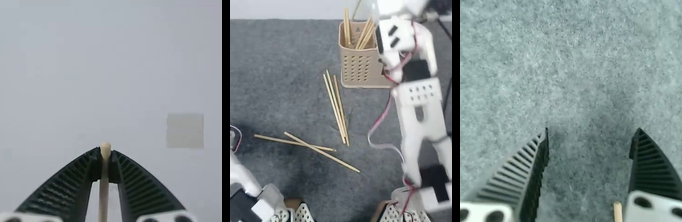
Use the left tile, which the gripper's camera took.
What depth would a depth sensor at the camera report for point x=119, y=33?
0.38 m.

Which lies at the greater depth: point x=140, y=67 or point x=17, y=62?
Point x=17, y=62.

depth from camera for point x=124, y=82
0.37 m.

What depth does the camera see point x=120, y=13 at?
0.38 m.

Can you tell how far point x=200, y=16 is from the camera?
0.35 m.

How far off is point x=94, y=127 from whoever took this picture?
0.38 m.

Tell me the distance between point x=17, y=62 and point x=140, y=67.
0.24 m.

